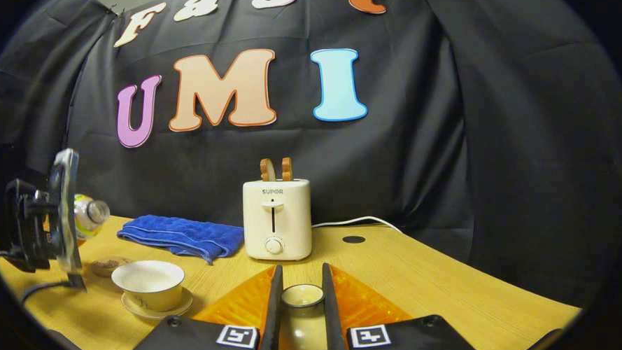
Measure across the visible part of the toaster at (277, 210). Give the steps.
Real size ≈ 13.2 cm
Opposite edges: (242, 210), (310, 210)
Size in pixels = 310 - 242 = 68 px
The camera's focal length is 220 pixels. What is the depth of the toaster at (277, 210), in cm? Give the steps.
Distance from the camera = focal length * real size / size in pixels = 220 * 13.2 / 68 = 42.7 cm
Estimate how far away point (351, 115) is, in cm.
70.1
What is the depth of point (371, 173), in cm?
68.6
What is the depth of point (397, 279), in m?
0.298
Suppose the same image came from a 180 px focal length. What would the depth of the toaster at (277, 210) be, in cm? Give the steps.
Distance from the camera = focal length * real size / size in pixels = 180 * 13.2 / 68 = 34.9 cm
